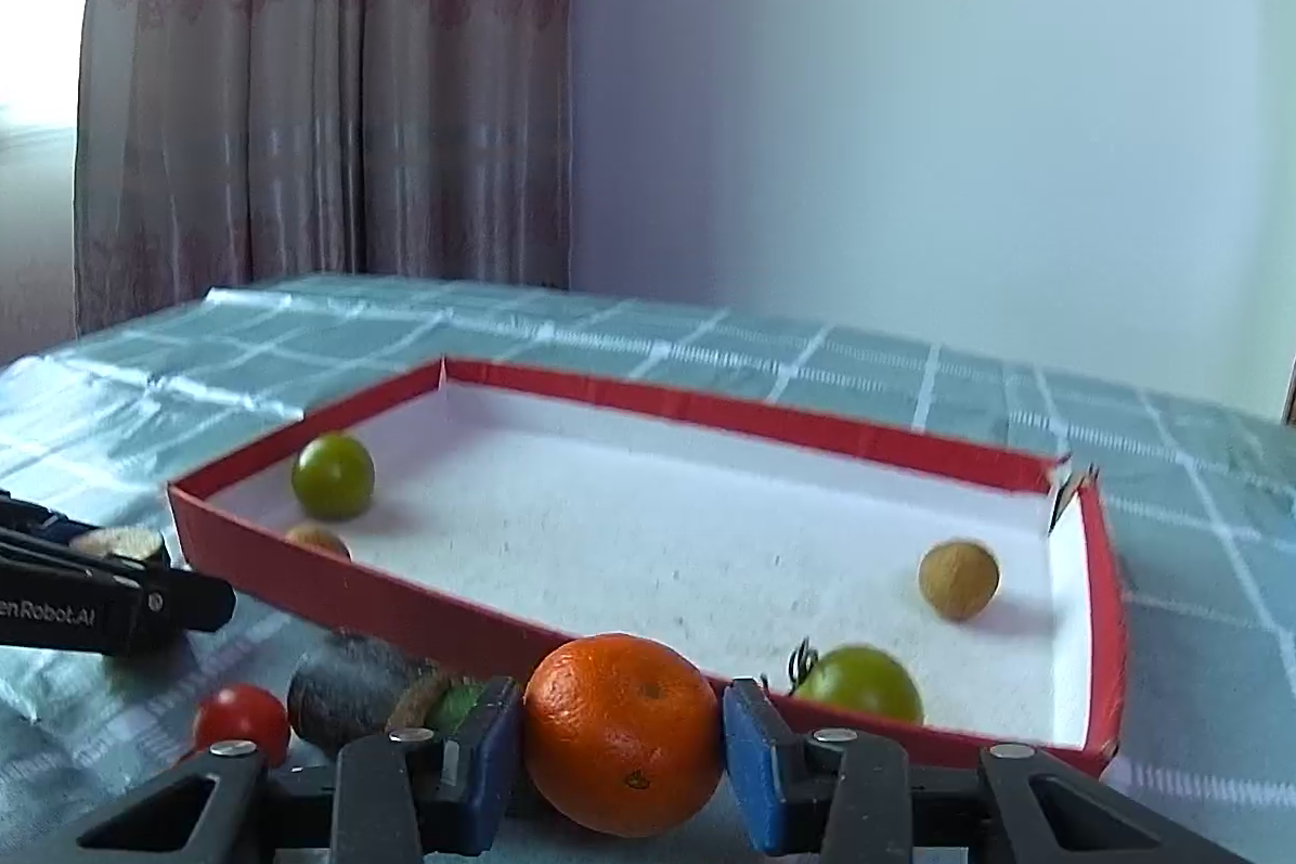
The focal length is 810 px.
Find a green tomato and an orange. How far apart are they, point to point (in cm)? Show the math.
Green tomato: pixel (333, 472), depth ≈ 31.5 cm
Orange: pixel (621, 721), depth ≈ 12.8 cm
Offset in the image plane ≈ 12.7 cm
Depth offset = 31.5 - 12.8 = 18.7 cm
Straight-line distance = √(offset in the image plane² + depth offset²) = √(12.7² + 18.7²) = 22.6 cm
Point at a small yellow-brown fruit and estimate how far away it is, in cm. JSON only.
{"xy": [958, 575], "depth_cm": 26.1}
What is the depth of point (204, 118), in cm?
90.7
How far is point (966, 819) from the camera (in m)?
0.08
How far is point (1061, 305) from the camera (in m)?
0.97
